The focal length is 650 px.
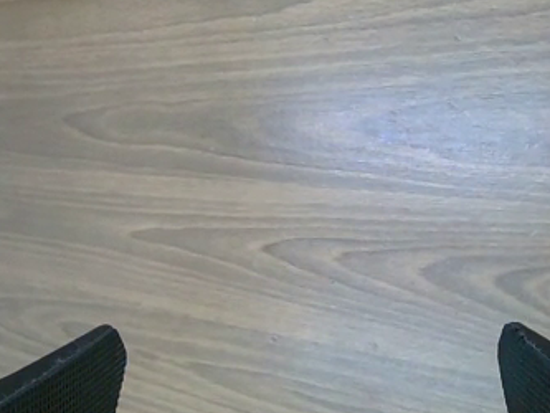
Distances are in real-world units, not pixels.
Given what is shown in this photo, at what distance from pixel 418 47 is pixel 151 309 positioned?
0.218 metres

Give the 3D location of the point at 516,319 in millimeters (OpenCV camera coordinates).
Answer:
(105, 49, 271)

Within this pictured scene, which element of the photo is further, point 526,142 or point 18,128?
point 18,128

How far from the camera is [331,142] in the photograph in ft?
1.070

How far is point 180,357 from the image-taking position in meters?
0.382

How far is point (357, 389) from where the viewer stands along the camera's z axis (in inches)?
12.42

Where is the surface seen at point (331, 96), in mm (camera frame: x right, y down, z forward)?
(28, -54, 327)

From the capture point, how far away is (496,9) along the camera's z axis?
28.0 centimetres

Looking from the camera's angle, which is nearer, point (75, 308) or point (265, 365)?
point (265, 365)

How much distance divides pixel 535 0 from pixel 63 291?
335 millimetres

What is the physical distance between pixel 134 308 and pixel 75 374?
285 millimetres

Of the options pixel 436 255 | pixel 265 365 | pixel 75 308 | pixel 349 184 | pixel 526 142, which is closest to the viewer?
pixel 526 142

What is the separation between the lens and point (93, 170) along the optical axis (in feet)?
1.392

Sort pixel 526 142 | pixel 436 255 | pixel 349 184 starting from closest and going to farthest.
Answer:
pixel 526 142, pixel 436 255, pixel 349 184

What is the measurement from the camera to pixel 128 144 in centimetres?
40.7

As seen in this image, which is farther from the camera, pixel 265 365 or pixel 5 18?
pixel 5 18

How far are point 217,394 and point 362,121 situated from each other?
0.569 feet

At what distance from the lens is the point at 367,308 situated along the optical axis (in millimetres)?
313

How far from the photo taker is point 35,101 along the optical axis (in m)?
0.457

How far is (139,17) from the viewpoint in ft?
1.320

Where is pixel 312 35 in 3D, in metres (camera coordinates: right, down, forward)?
(0.020, -0.086, 0.333)

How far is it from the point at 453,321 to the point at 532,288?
0.129 ft
